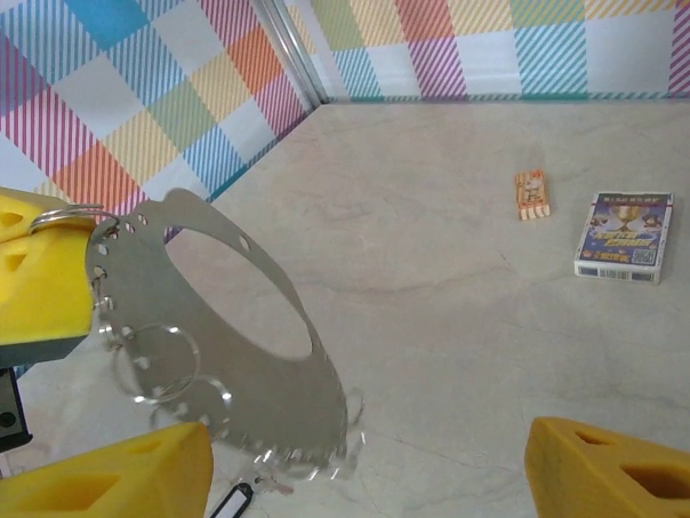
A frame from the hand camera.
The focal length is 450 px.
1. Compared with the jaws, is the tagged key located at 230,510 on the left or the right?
Left.
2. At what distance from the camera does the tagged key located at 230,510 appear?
Around 34.9 centimetres.
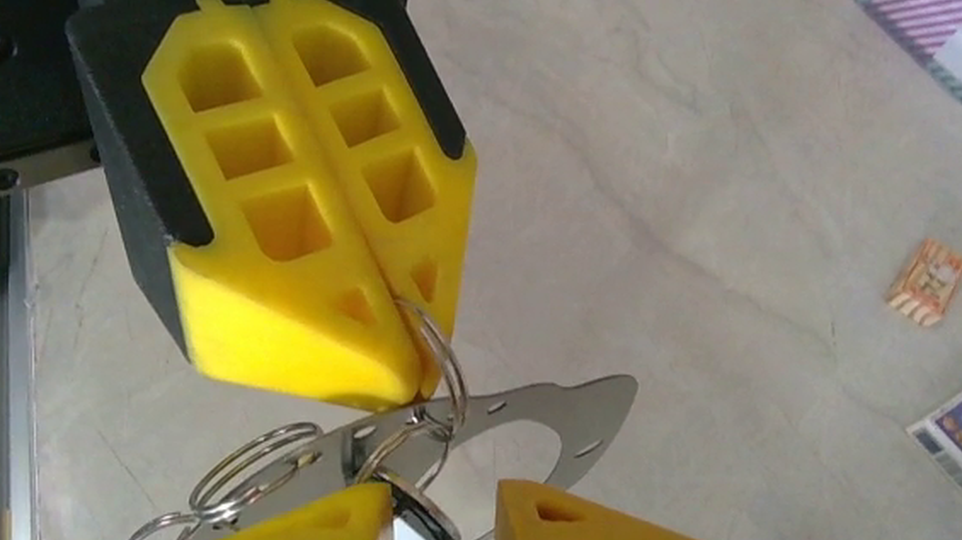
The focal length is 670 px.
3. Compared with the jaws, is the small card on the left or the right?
Right.
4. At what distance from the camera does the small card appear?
Around 36.1 centimetres.
